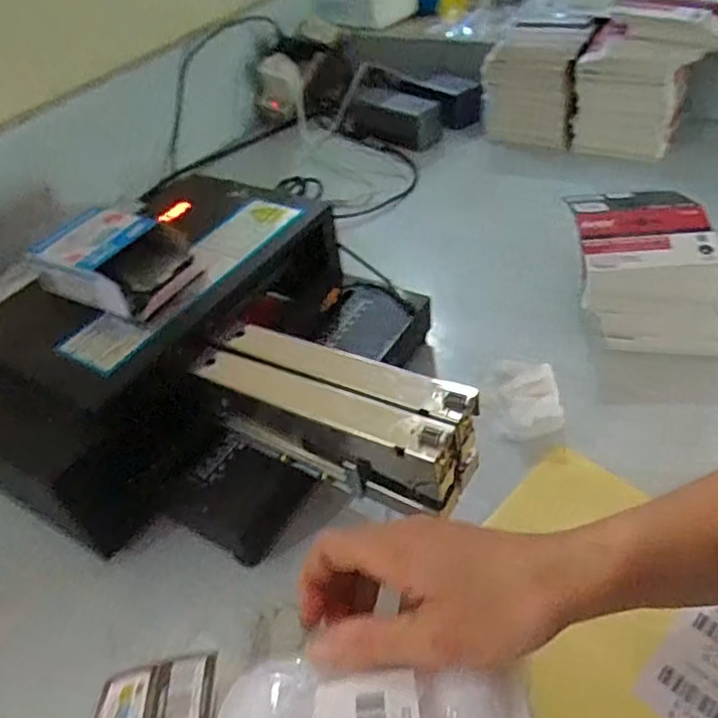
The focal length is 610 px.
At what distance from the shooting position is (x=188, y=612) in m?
0.39

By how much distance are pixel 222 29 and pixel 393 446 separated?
30.84 inches

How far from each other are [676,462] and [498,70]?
0.55m

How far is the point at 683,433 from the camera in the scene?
1.474 feet

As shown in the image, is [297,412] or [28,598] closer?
[297,412]

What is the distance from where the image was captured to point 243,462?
0.41m

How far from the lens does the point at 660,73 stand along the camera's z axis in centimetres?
69.7

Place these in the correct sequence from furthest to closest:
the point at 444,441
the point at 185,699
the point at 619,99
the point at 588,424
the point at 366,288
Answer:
the point at 619,99 → the point at 366,288 → the point at 588,424 → the point at 444,441 → the point at 185,699

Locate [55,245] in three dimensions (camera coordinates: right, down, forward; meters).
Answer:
(-0.216, -0.081, 0.436)

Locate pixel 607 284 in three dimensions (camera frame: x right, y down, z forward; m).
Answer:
(0.199, -0.060, 0.488)

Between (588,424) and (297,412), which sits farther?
(588,424)

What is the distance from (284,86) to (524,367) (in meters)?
0.62

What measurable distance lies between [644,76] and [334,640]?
0.71 m

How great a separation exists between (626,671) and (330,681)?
7.31 inches

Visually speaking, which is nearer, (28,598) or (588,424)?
(28,598)

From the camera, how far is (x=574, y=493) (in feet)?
1.40

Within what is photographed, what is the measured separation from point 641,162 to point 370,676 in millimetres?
699

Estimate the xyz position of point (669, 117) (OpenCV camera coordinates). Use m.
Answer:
(0.369, -0.287, 0.726)

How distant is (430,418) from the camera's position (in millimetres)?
336

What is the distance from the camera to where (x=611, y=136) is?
740mm

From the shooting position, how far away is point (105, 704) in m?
0.28

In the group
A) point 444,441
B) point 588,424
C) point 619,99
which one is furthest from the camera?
point 619,99

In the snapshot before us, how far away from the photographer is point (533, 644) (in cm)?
23.9
